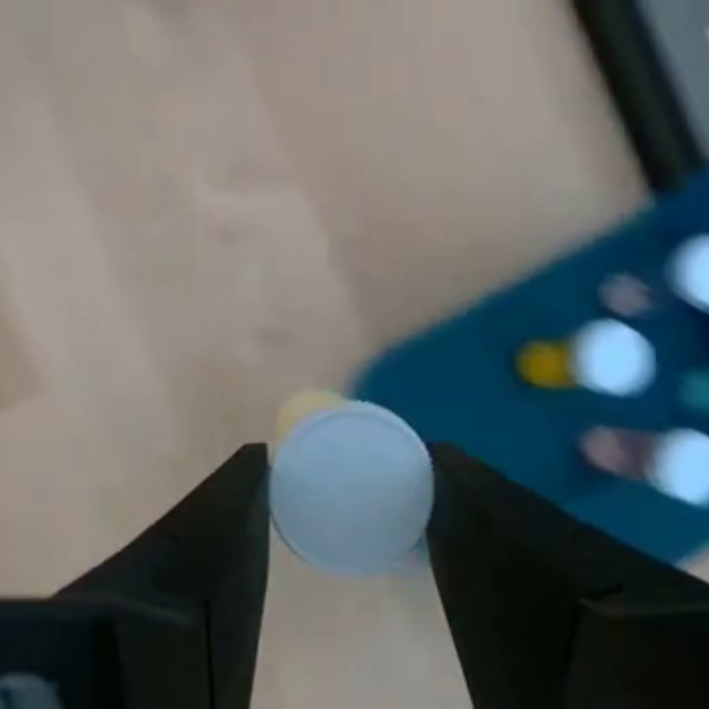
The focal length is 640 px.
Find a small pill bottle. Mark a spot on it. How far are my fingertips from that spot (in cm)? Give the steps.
Where the fingertips would meet: pixel (343, 466), depth ≈ 10.9 cm
Small pill bottle: pixel (349, 487), depth ≈ 9.8 cm
Forward = object depth - fingertip depth = 9.8 - 10.9 = -1.1 cm
Right of the fingertips ≈ 0.0 cm
Down from the fingertips ≈ 0.1 cm
Distance = sqrt(forward^2 + right^2 + down^2) = sqrt((-1.1)^2 + 0.0^2 + 0.1^2) = 1.1 cm
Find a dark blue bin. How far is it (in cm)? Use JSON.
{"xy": [672, 394], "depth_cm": 30.6}
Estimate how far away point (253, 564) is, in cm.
8.2
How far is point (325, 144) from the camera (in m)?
0.295
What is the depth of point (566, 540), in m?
0.070
